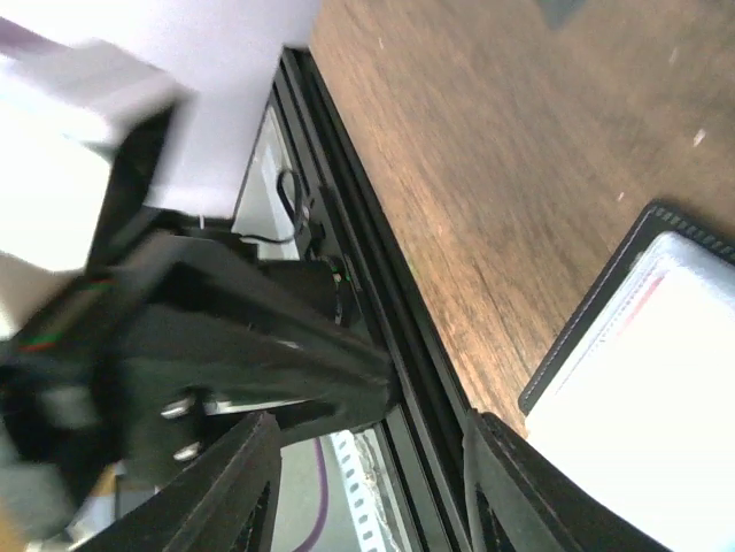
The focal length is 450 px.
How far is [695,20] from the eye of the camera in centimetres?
14.5

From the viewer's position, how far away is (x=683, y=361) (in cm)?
13.5

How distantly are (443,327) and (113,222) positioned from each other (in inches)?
7.32

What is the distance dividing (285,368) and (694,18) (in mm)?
173

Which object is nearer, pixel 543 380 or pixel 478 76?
pixel 543 380

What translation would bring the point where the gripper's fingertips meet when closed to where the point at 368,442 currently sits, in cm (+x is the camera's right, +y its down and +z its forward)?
(0.0, 8.4, 22.3)

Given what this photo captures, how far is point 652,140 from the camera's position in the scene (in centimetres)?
15.6

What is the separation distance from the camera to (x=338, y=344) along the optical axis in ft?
0.48

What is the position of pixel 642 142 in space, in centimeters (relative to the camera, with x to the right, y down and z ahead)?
(10.0, -4.8, 15.9)

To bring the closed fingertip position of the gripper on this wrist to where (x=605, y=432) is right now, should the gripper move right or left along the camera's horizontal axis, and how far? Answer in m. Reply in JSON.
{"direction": "right", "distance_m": 0.083}

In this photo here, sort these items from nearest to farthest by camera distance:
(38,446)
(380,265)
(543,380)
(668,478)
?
1. (38,446)
2. (668,478)
3. (543,380)
4. (380,265)

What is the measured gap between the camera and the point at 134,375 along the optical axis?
119mm

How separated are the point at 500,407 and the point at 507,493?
6.11 inches

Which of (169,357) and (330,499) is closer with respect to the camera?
(169,357)

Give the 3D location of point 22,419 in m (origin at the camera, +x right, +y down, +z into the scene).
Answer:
(-0.081, 0.034, 0.105)

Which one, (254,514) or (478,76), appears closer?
(254,514)

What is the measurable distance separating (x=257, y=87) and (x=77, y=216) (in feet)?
1.59

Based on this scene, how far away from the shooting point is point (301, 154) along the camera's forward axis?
1.460ft

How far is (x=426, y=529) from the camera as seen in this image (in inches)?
10.43

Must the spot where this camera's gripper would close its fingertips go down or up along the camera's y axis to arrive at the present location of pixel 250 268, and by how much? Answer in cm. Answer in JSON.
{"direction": "up", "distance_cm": 3.7}

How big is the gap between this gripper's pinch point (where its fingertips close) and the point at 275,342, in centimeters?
5.2

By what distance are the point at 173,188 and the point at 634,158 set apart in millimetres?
586

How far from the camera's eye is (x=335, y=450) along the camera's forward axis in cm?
36.6

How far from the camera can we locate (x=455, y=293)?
0.810 feet

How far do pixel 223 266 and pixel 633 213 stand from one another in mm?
147

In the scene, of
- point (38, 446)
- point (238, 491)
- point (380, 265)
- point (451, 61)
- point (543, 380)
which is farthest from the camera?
point (380, 265)

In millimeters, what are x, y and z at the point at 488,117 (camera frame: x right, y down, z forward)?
(62, -80, 226)
